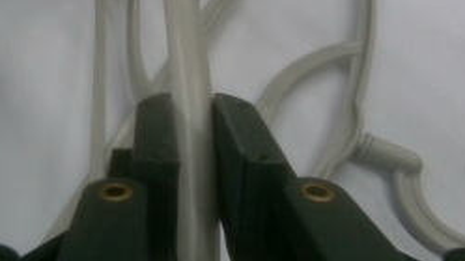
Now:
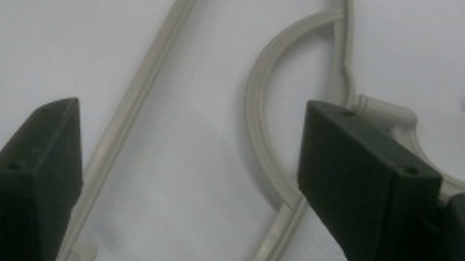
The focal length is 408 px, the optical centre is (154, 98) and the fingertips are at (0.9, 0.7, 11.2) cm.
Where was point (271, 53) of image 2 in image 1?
[286, 77]
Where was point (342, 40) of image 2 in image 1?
[357, 75]
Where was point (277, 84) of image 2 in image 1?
[287, 109]
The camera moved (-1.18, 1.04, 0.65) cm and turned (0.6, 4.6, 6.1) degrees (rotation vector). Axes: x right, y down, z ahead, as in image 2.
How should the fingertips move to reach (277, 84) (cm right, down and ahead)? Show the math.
Match in image 1: (287, 109)
Lens distortion: small
With the camera's turn undone = (287, 109) rotated by (-0.6, -4.6, -6.1) degrees = (252, 101)
Shift in x = 252 − 277 = -25 px
Pixels from centre = 252 − 154 = 98 px
Depth = (focal length × move right − pixels from centre × move ahead) / shift = (408 × (-1.18) − 98 × 0.65) / (-25) = (-481.44 − 63.7) / (-25) = -545.14 / (-25) = 21.8 cm
Right of the camera = (x − centre x) × depth / focal length = (277 − 154) × 21.8 / 408 = 6.6 cm
Down from the camera = (y − centre y) × depth / focal length = (84 − 98) × 21.8 / 408 = -0.7 cm
From the fingertips = (right, down, depth) − fingertips = (6.6, -0.7, 21.8) − (0.9, 0.7, 11.2) = (5.7, -1.4, 10.6) cm
Between the fingers? no
